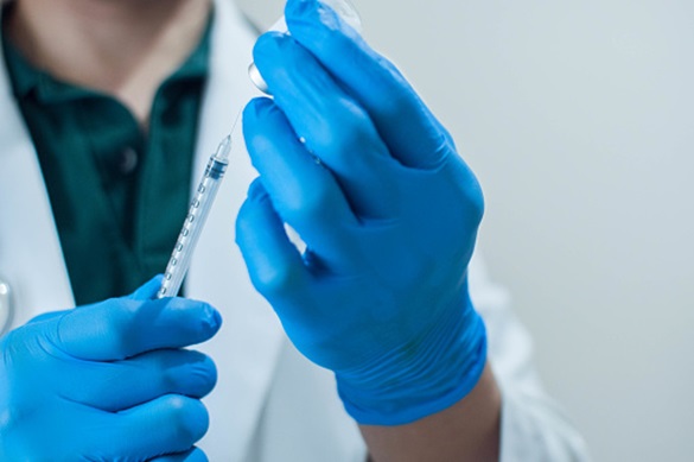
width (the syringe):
0.3 inches
